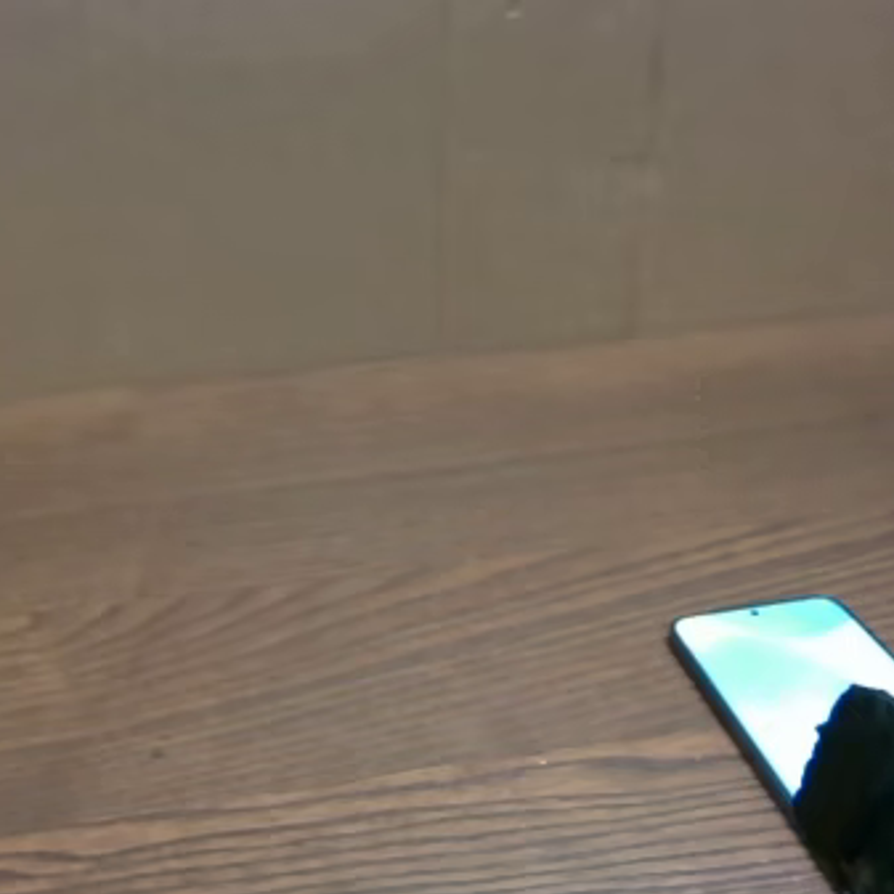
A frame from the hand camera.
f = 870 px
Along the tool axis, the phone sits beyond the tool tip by 200 mm.
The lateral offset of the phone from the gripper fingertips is 163 mm right.
